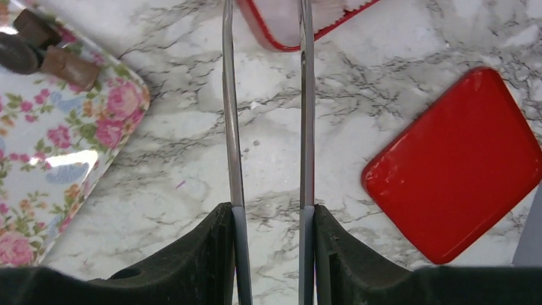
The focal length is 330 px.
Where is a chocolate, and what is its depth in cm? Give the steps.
Pixel: (73, 70)
Opposite edges: (65, 79), (76, 55)
Span in the image = sqrt((76 - 65)^2 + (79 - 55)^2) = 26 px
True span ≈ 2.0 cm
Distance = focal length * true span / span in the image = 330 * 2.0 / 26 = 25.4 cm
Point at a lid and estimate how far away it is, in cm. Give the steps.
Pixel: (460, 167)
Opposite edges: (396, 223), (521, 113)
Span in the image = sqrt((521 - 396)^2 + (223 - 113)^2) = 167 px
True span ≈ 18.8 cm
Distance = focal length * true span / span in the image = 330 * 18.8 / 167 = 37.1 cm
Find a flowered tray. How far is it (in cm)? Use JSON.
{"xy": [52, 130], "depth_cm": 27.3}
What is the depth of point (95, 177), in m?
0.285
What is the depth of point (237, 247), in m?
0.129
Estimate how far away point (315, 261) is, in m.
0.118
